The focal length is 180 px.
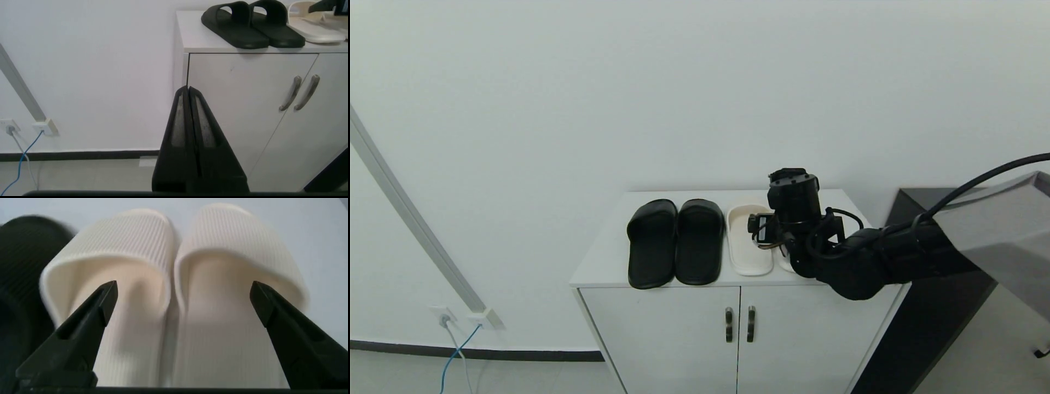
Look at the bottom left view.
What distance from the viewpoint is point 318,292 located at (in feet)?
0.681

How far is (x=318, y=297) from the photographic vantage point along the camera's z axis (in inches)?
8.16
